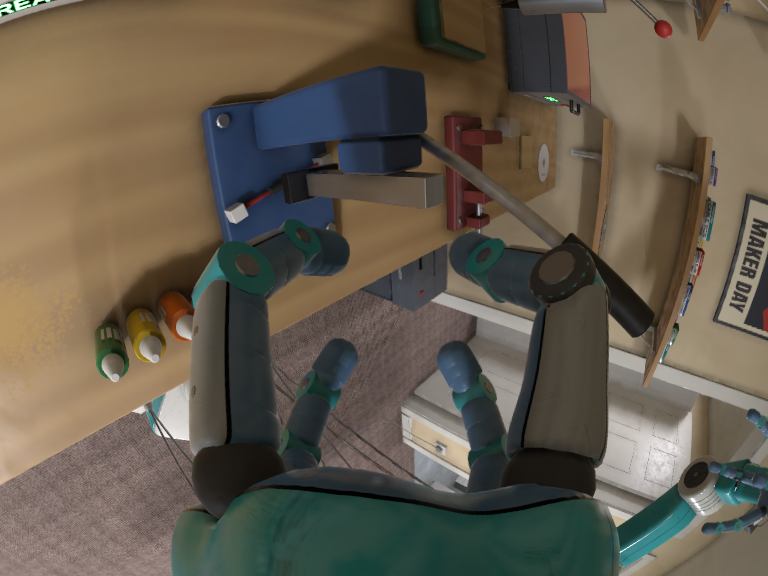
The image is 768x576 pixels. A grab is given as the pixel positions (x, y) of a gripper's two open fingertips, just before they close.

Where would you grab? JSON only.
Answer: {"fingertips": [[133, 307], [160, 368]]}

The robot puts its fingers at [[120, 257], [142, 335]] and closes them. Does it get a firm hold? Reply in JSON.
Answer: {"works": false, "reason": "misses"}

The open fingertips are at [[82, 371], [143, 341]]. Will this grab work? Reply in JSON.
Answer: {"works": false, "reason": "blocked"}

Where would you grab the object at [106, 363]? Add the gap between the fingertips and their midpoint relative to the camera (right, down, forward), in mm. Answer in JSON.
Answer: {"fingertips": [[99, 322], [125, 386]], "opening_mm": 56, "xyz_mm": [-199, 50, 184]}

